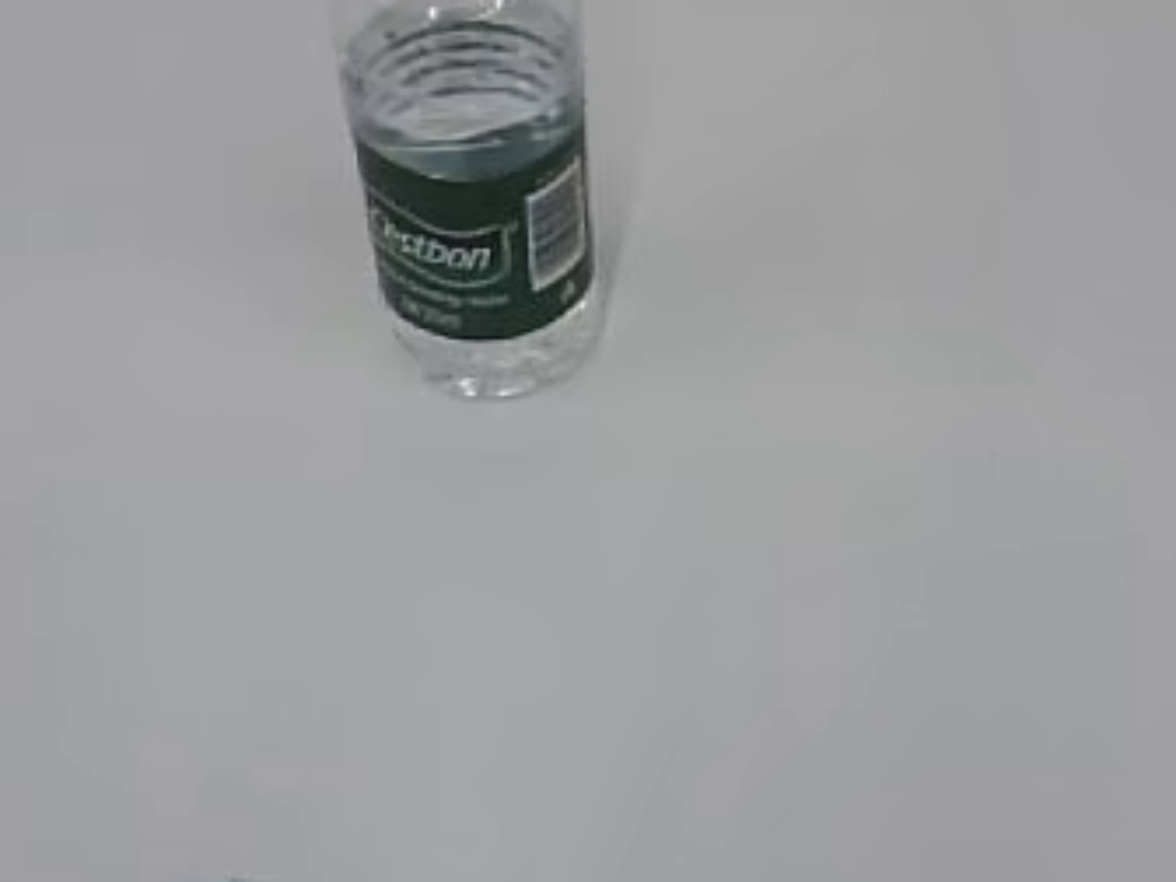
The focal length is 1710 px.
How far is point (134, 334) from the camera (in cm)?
47.7
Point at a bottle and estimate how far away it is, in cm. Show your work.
Position in the image: (463, 124)
Edge pixels: (348, 113), (584, 84)
Span in the image = √((584 - 348)² + (113 - 84)²) = 238 px
Actual span ≈ 5.6 cm
Depth = focal length · actual span / span in the image = 1710 · 5.6 / 238 = 40.2 cm
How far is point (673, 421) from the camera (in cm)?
46.1
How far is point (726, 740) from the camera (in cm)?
39.9
